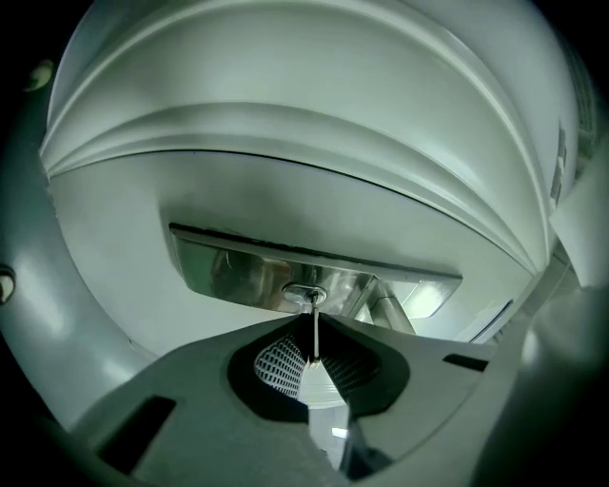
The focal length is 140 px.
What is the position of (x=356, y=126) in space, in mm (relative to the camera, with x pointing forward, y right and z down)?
(63, 26, -64)

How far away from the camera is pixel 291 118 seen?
0.203 ft

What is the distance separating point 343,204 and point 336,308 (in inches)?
3.75

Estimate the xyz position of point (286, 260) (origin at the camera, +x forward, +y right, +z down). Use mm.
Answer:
(98, -14, 11)

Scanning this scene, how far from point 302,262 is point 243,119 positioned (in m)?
0.097

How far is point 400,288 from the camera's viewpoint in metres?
0.112

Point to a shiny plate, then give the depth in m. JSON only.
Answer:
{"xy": [238, 272], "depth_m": 0.104}

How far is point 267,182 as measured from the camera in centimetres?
8.4

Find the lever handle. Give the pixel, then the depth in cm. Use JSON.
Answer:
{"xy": [390, 311], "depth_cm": 10.7}

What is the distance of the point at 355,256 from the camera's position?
11.1 cm

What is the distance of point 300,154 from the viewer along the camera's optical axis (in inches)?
2.98

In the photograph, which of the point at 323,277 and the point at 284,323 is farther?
the point at 323,277

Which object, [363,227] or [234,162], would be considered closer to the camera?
[234,162]

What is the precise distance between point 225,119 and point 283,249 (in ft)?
0.303

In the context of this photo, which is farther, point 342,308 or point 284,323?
point 342,308

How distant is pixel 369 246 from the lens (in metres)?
0.107

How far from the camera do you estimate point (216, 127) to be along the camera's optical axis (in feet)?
0.208

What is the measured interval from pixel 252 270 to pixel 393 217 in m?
0.111

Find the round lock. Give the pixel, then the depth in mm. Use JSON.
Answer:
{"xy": [306, 296], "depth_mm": 119}

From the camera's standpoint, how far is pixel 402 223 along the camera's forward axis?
98mm
